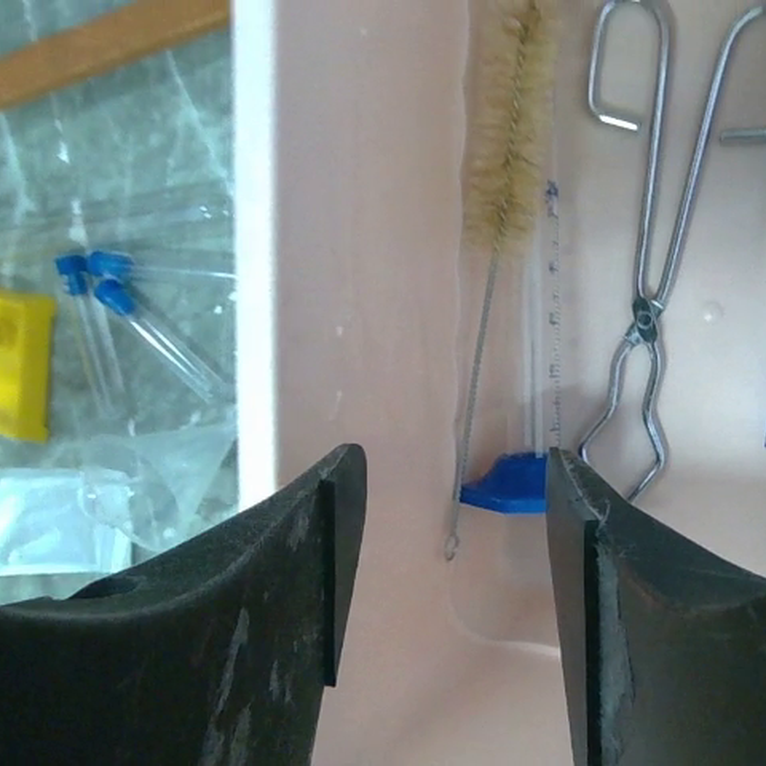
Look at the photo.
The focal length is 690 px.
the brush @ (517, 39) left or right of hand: Right.
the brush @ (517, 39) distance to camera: 9 inches.
